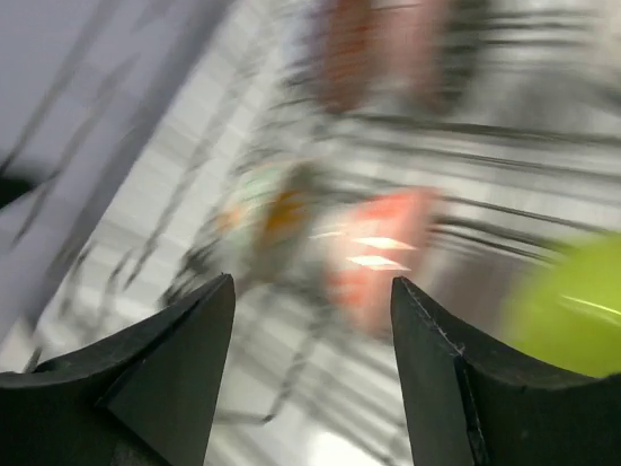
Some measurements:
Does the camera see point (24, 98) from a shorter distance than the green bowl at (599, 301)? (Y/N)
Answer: N
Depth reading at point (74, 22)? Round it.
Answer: approximately 71 cm
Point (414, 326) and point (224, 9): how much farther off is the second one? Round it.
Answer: approximately 76 cm
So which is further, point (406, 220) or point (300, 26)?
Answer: point (300, 26)
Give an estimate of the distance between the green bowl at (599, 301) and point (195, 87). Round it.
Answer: approximately 74 cm
